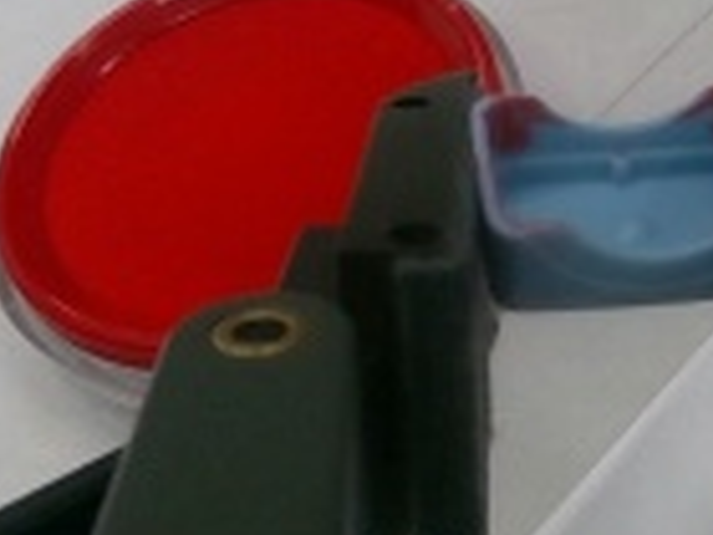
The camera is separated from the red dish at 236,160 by 6 inches.
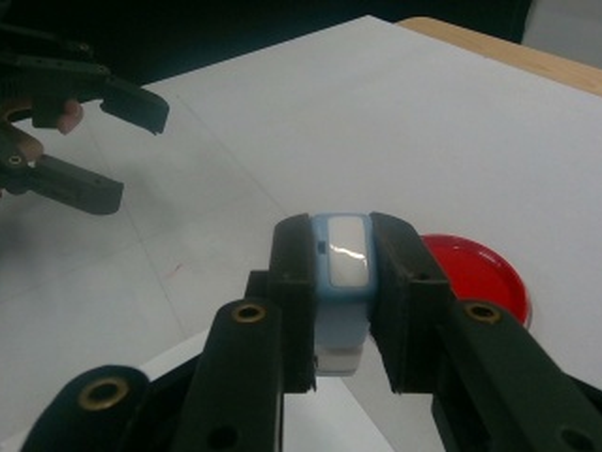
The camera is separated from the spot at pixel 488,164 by 12 inches.
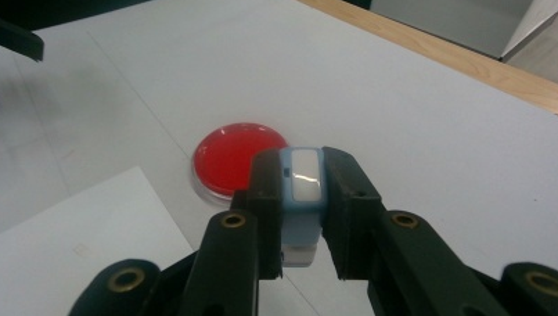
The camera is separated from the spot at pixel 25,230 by 8 inches.
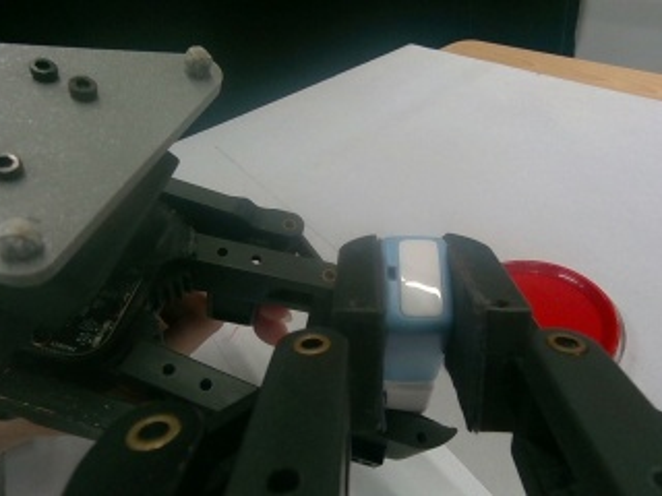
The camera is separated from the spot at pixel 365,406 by 3 inches.
